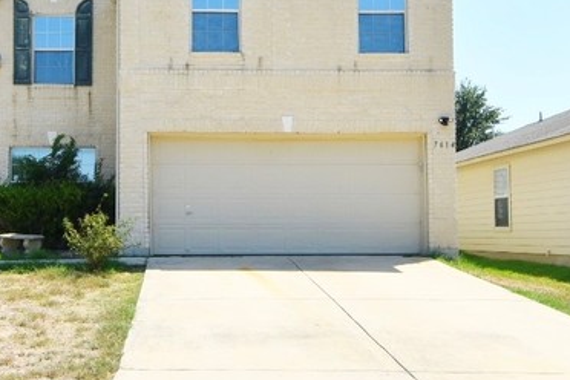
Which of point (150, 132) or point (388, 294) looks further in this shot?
point (150, 132)

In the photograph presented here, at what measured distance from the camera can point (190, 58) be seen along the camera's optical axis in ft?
47.6

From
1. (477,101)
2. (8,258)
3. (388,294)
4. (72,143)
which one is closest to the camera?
(388,294)

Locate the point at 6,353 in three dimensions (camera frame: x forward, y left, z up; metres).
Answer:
(7.37, 2.61, -1.54)

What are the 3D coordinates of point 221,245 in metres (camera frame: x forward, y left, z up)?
(14.85, 1.19, -1.04)

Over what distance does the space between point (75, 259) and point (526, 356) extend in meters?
8.08

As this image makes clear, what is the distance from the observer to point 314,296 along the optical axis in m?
10.6

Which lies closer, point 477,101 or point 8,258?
point 8,258

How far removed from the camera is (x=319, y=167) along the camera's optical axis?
1517 centimetres

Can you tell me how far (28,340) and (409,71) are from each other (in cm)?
947

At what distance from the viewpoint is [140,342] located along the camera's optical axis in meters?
7.81

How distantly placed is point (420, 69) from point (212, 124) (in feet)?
13.3

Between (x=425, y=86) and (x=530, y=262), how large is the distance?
7092 mm

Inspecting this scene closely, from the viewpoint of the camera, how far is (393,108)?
14992 millimetres

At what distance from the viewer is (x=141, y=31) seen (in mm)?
14391

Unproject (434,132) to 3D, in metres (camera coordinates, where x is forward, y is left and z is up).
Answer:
(15.06, -2.76, 1.08)

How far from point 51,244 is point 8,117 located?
128 inches

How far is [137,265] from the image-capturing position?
13041 mm

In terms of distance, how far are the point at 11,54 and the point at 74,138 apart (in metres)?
2.36

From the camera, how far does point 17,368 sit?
269 inches

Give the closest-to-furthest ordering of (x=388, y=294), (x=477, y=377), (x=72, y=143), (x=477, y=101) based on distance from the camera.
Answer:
(x=477, y=377)
(x=388, y=294)
(x=72, y=143)
(x=477, y=101)

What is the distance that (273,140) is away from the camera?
49.4 ft
